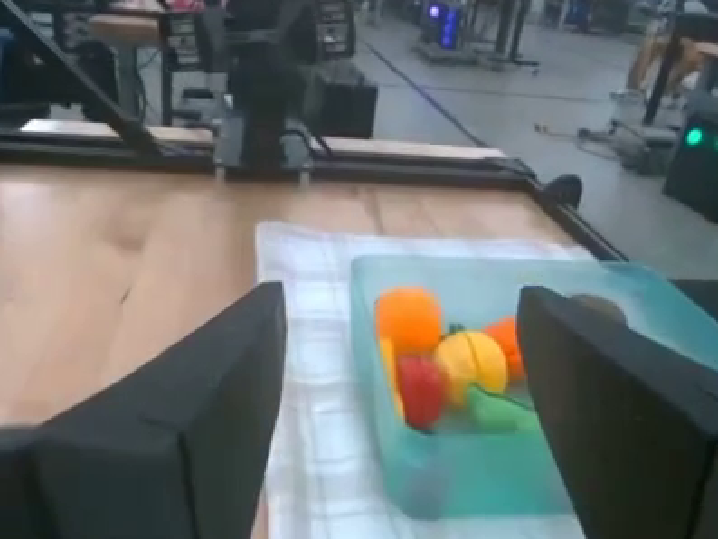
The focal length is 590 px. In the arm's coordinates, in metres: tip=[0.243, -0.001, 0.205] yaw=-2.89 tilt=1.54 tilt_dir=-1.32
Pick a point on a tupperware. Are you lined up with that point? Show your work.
Tupperware: at (507, 474)
Spot straight below the gripper: below the image
Offset right in the image ≈ 0.097 m
Offset up in the image ≈ 0.142 m
Image right, in the arm's axes = (cos(yaw), sin(yaw)) = (cos(-2.89), sin(-2.89)) = (-0.969, -0.249)
Image up, in the arm's axes = (-sin(yaw), cos(yaw)) = (0.249, -0.969)
Move = offset right × image right + offset up × image up = 0.097 × (-0.969, -0.249) + 0.142 × (0.249, -0.969) = (-0.059, -0.162) m
Target = tip + move = (0.243, -0.001) + (-0.059, -0.162) = (0.184, -0.163) m
Distance to move = √((-0.059)² + (-0.162)²) = 0.172 m
Lined up (within 0.02 m)? 0.172 ≥ 0.02, so no
